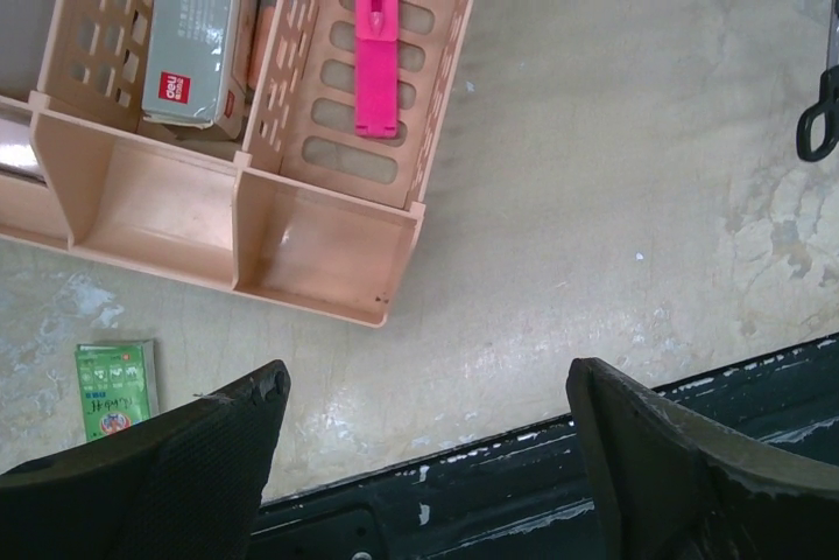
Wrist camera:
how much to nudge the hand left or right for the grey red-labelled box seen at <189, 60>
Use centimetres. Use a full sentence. The side offset from the fingertips to the grey red-labelled box seen at <189, 60> works out to 12.3 centimetres to the left.
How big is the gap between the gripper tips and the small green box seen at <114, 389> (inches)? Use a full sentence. The gap between the jaw tips and the small green box seen at <114, 389> is about 9.1 inches.
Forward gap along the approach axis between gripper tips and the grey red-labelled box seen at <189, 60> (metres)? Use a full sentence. The remaining forward travel before the fingers are even with the grey red-labelled box seen at <189, 60> is 0.156 metres.
